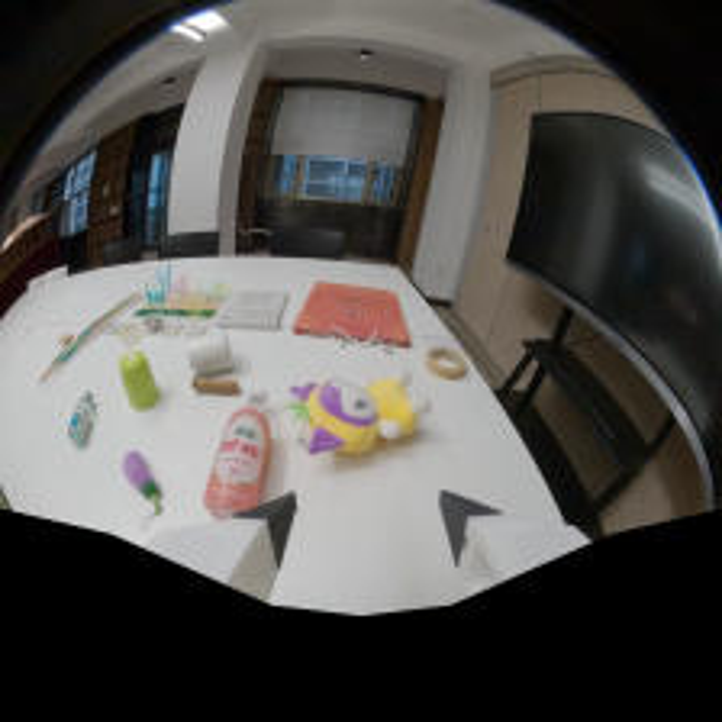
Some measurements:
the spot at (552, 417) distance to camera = 144.3cm.
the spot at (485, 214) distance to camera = 231.3cm.
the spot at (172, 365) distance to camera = 50.9cm.
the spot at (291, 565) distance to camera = 25.4cm.
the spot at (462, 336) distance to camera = 242.9cm.
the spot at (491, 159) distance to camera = 203.4cm.
